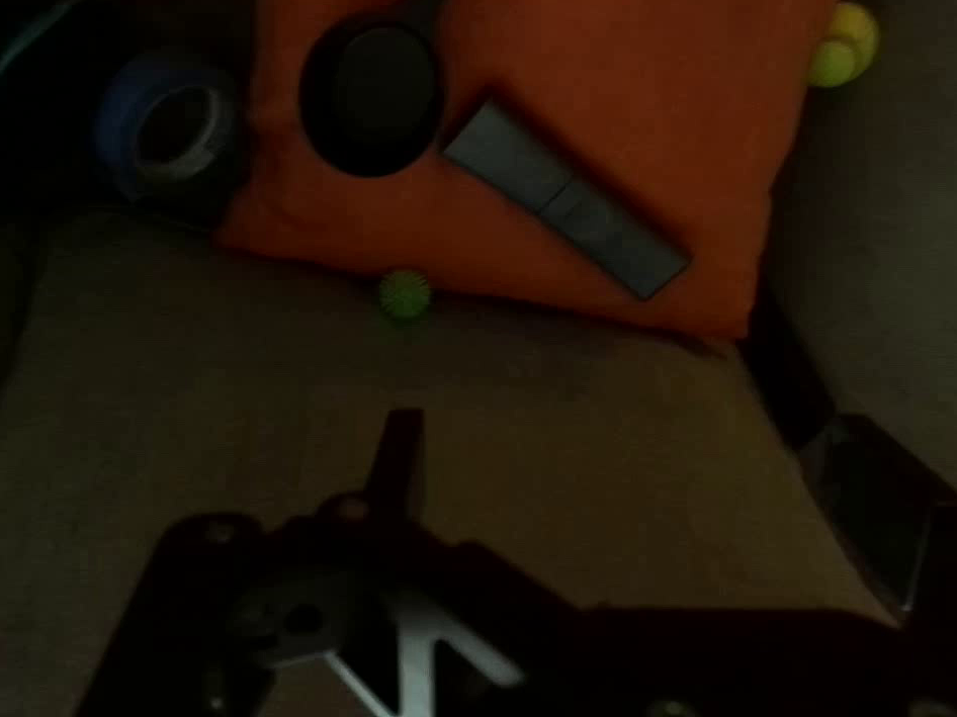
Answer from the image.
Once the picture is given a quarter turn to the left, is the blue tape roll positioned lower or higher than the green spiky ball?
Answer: lower
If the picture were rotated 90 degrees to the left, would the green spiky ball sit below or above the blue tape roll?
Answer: above
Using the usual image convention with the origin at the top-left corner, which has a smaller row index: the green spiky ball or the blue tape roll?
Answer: the blue tape roll
